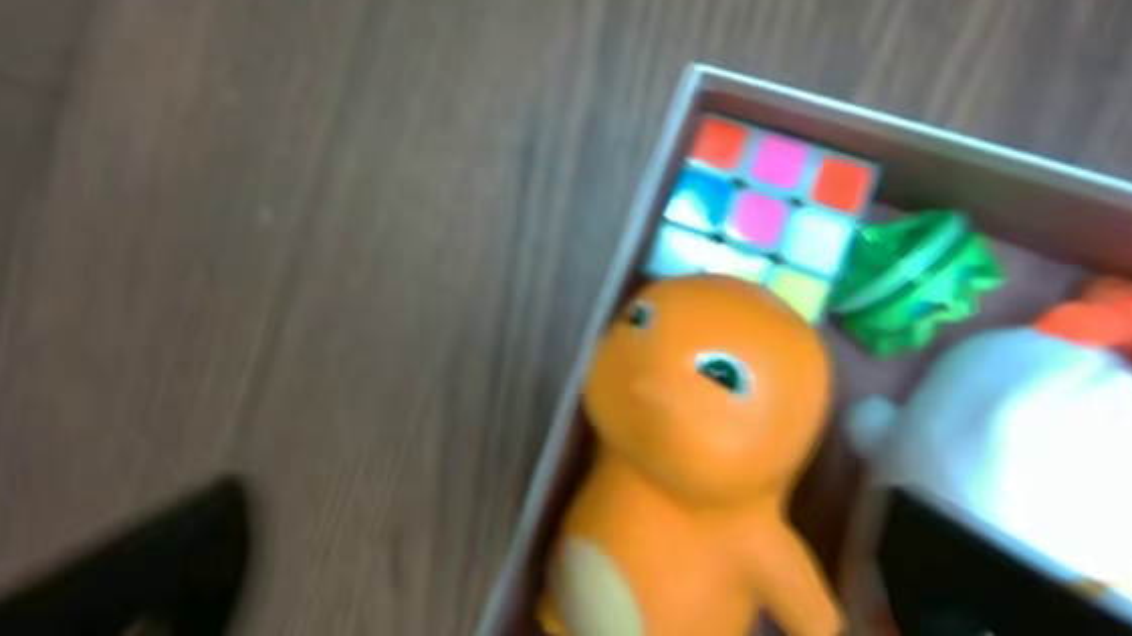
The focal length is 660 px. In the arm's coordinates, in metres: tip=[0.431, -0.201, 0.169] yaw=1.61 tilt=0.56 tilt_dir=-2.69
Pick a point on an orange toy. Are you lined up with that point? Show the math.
Orange toy: pixel (678, 554)
Spot straight below the gripper: (634, 422)
Offset right in the picture ~ 0.011 m
Offset up in the picture ~ -0.036 m
Picture right, in the arm's axes = (cos(yaw), sin(yaw)) = (cos(1.61), sin(1.61)) = (-0.039, 0.999)
Picture up, in the arm's axes = (-sin(yaw), cos(yaw)) = (-0.999, -0.039)
Move = offset right * picture right + offset up * picture up = 0.011 * (-0.039, 0.999) + (-0.036) * (-0.999, -0.039) = (0.036, 0.012) m
New position = tip + move = (0.431, -0.201) + (0.036, 0.012) = (0.467, -0.189) m
Length of the move = sqrt(0.036**2 + 0.012**2) = 0.038 m
Lined up (within 0.02 m)? 0.038 >= 0.02, so no
